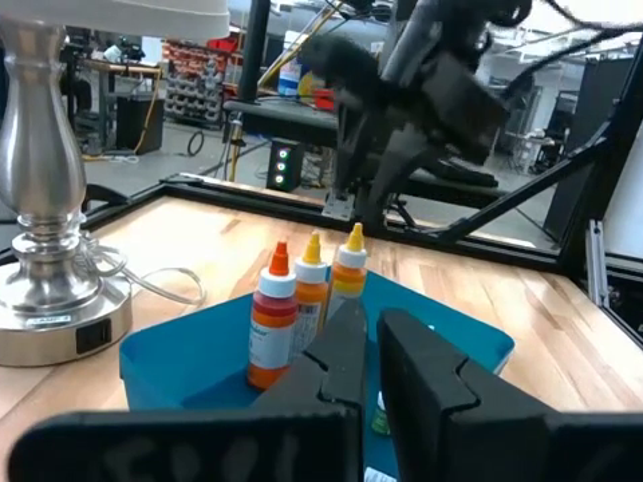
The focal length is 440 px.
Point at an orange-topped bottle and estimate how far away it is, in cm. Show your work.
Position in the image: (275, 303)
Edge pixels: (251, 313), (295, 317)
Size in the image = sqrt((295 - 251)^2 + (317 - 313)^2) = 44 px
Actual size: about 3.4 cm
Distance = focal length * actual size / size in the image = 440 * 3.4 / 44 = 34.0 cm
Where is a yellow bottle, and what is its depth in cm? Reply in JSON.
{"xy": [347, 272], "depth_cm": 39.0}
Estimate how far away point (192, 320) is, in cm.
32.2
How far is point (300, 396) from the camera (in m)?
0.061
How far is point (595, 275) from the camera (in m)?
0.841
